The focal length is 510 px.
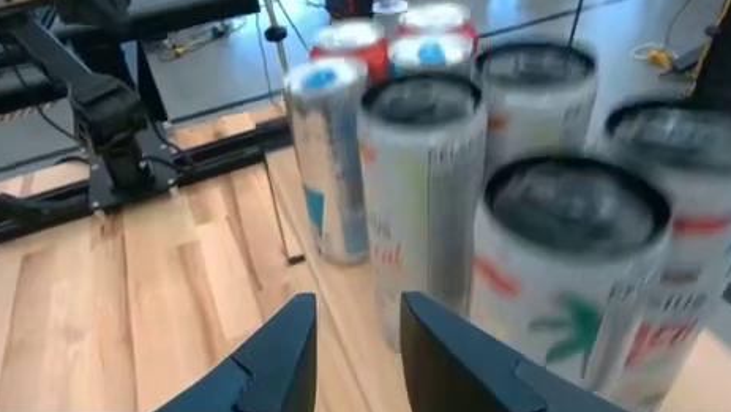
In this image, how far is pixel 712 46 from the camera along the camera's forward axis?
216.3 cm

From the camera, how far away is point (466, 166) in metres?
0.22

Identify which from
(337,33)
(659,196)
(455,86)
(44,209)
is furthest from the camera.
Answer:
(44,209)

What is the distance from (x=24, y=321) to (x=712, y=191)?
63.6 cm

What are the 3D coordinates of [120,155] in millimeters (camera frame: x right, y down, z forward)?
(-333, -69, 671)

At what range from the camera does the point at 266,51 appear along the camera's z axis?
11.192 feet

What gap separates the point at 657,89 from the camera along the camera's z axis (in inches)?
101.56

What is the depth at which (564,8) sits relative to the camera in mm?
3514

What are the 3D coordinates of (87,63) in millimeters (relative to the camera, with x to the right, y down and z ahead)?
(-560, -287, 992)

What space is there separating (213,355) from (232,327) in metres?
0.04

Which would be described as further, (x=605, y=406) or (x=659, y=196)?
(x=659, y=196)

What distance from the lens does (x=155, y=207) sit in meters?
0.70

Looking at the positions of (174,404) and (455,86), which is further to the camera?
(455,86)

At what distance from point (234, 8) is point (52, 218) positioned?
23.23 inches

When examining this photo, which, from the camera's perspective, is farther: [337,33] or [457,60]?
[337,33]

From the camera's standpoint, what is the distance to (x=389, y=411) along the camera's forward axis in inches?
11.01

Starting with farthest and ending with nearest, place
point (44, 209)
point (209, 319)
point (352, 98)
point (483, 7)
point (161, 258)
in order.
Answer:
point (483, 7), point (44, 209), point (161, 258), point (209, 319), point (352, 98)

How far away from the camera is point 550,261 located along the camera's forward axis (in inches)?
5.99

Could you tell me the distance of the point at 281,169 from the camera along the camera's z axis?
0.49 metres

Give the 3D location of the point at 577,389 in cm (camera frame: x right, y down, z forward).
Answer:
(2.7, 2.3, 6.8)

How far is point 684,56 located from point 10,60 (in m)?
2.91

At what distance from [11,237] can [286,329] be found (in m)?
0.75

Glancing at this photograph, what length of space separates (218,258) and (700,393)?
48.1 cm
